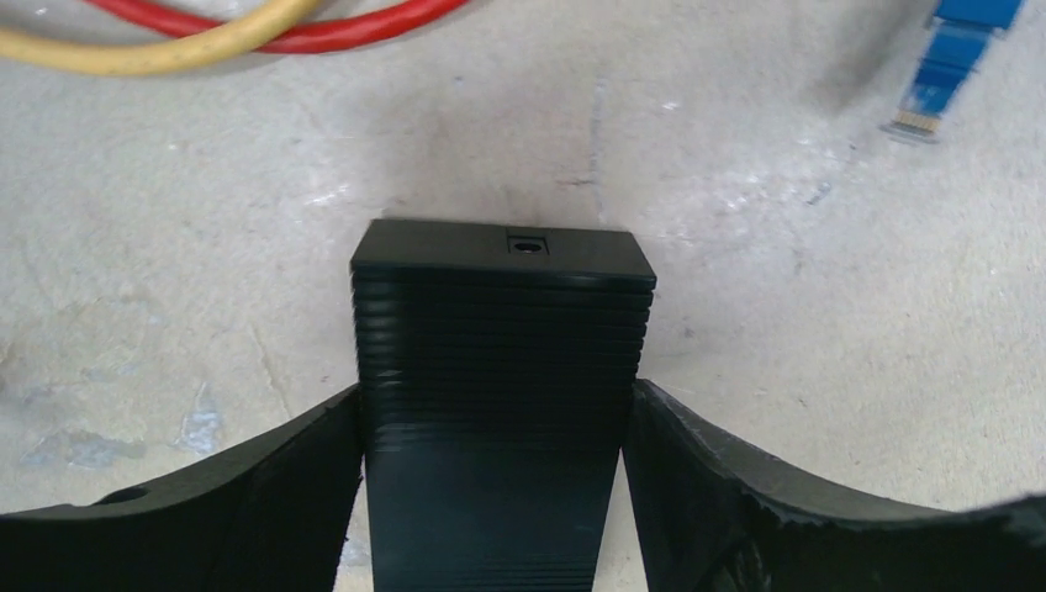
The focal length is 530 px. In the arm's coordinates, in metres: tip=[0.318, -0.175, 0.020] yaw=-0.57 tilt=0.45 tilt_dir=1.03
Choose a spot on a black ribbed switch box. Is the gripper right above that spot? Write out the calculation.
Black ribbed switch box: pixel (502, 311)
Going straight down, the gripper lands at: (502, 387)
Gap right in the picture ≈ 0.002 m
Gap up in the picture ≈ 0.032 m
Picture right, in the arm's axes = (cos(yaw), sin(yaw)) = (cos(-0.57), sin(-0.57)) = (0.842, -0.540)
Picture up, in the arm's axes = (-sin(yaw), cos(yaw)) = (0.540, 0.842)
Move = gap right × picture right + gap up × picture up = 0.002 × (0.842, -0.540) + 0.032 × (0.540, 0.842) = (0.019, 0.026) m
Target = tip + move = (0.318, -0.175) + (0.019, 0.026) = (0.337, -0.149) m
Length of the move = √(0.019² + 0.026²) = 0.032 m
Lined up (within 0.02 m)? 0.032 ≥ 0.02, so no
